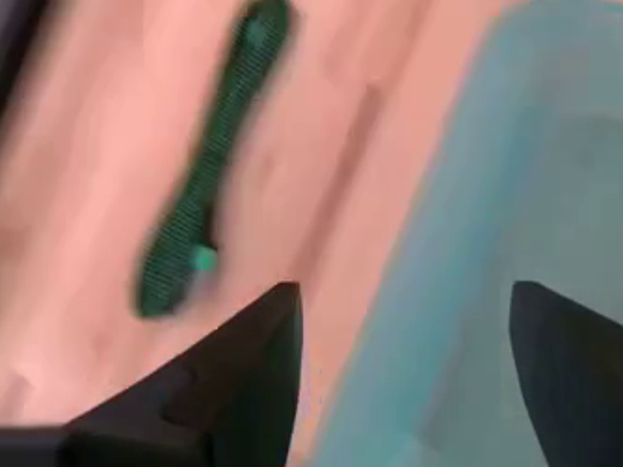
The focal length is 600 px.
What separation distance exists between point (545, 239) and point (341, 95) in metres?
0.109

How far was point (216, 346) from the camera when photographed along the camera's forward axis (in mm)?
80

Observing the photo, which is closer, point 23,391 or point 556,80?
point 556,80

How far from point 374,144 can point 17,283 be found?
0.222m

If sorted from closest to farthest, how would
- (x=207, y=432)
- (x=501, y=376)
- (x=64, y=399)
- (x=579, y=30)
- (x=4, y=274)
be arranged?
(x=207, y=432), (x=579, y=30), (x=501, y=376), (x=64, y=399), (x=4, y=274)

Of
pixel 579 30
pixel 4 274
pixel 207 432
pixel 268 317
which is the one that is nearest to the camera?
pixel 207 432

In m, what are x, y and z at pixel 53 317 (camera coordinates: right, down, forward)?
(-0.136, 0.044, 0.330)

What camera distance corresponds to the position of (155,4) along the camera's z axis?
1.098 ft

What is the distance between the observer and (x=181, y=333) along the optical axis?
287 mm

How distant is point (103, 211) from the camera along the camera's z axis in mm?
326

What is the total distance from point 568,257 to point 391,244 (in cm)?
6.8

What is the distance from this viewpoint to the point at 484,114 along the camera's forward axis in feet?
0.758

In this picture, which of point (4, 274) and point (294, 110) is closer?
point (294, 110)

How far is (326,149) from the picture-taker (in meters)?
0.264

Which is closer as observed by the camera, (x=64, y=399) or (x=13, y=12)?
(x=64, y=399)

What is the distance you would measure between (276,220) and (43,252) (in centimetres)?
15.0

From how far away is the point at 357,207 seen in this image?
25.2cm

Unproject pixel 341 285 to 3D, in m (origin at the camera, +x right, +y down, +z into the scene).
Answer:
(0.013, 0.021, 0.250)

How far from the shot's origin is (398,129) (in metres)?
0.249

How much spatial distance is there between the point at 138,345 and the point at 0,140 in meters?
0.174

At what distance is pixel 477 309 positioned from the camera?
0.221m

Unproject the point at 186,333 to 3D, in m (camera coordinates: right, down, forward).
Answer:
(-0.057, 0.046, 0.285)

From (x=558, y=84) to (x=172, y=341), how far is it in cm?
20.3
